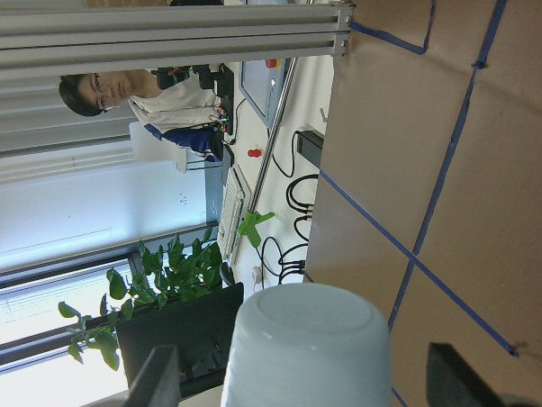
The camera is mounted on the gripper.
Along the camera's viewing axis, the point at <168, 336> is 103.1 cm out.
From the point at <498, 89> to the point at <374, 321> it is 34.6 cm.
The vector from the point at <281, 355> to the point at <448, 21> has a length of 42.1 cm.
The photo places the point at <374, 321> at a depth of 14.5 cm.
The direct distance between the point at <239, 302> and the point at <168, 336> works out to 19.3 cm.
